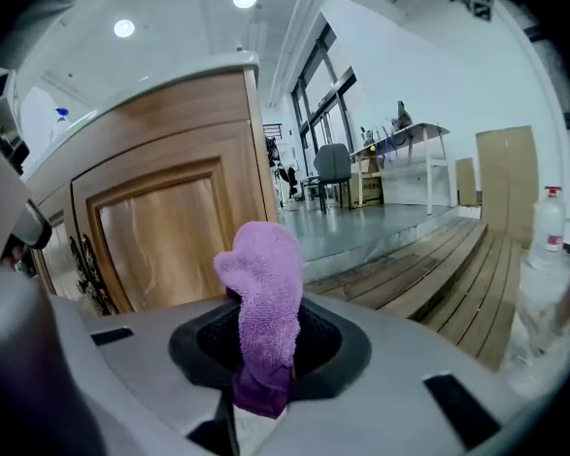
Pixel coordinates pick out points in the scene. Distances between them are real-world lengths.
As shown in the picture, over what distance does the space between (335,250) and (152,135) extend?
735 millimetres

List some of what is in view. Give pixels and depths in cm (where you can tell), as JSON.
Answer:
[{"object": "door panel", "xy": [160, 234], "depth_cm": 13.3}, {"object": "cloth", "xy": [261, 288]}]

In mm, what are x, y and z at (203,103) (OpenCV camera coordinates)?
(-88, -136, 115)

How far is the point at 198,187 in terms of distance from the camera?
13.5 centimetres

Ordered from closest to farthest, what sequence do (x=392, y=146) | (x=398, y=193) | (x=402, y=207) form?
(x=392, y=146) → (x=402, y=207) → (x=398, y=193)

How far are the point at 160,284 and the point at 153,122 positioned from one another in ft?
0.635

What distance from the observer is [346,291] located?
1.737 ft

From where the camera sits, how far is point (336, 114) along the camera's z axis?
2983 mm

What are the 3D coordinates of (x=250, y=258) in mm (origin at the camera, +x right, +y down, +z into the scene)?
(-19, 17, 79)

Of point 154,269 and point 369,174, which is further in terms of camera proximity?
point 369,174

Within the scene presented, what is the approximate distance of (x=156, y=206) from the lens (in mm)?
127

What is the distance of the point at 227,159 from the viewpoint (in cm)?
13.3

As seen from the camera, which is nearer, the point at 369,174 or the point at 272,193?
the point at 272,193

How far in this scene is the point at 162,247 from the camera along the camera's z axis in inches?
5.33

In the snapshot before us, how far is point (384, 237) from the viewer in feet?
2.372

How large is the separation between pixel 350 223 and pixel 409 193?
114.8cm

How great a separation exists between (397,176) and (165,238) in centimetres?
228.8

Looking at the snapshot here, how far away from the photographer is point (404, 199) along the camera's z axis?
1.614 meters
